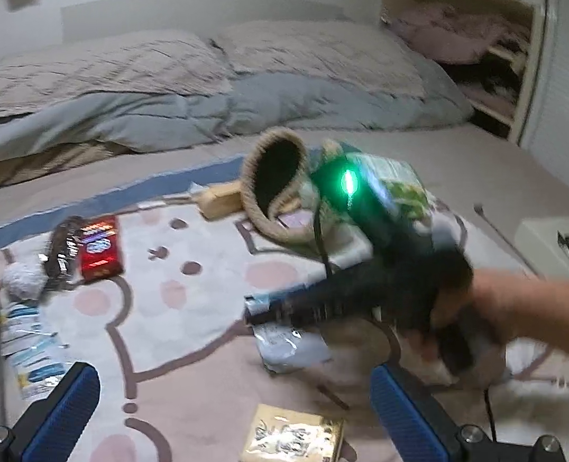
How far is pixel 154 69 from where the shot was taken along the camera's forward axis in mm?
654

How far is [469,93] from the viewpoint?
116.8 centimetres

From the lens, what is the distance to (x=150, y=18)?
88.9cm

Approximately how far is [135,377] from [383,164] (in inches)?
18.92

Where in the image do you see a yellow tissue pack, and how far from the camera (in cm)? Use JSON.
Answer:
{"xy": [292, 448], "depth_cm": 20.2}

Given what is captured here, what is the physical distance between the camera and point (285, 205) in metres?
0.496

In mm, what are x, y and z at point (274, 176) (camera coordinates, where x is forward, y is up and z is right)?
(477, 81, -14)

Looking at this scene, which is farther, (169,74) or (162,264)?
(169,74)

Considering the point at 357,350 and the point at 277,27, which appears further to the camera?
the point at 277,27

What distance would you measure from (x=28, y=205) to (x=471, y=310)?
0.688 m

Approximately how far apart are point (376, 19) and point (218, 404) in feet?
5.696

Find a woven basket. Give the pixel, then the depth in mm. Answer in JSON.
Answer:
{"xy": [275, 180], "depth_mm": 481}

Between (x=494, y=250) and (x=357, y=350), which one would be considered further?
(x=494, y=250)

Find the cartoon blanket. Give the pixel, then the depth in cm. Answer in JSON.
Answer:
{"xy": [182, 333], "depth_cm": 30.9}

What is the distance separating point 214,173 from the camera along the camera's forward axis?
571mm

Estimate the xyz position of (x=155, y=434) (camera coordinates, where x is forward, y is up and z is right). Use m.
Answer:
(0.217, -0.169, -0.103)

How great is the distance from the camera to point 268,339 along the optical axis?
0.299 meters

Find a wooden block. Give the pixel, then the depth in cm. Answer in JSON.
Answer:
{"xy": [217, 201], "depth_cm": 45.3}

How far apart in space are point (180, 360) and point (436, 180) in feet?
2.158

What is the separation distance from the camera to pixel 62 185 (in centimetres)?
54.4

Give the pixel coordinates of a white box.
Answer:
(568,249)

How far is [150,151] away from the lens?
679mm

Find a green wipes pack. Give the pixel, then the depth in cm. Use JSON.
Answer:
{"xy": [394, 180], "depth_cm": 49.2}
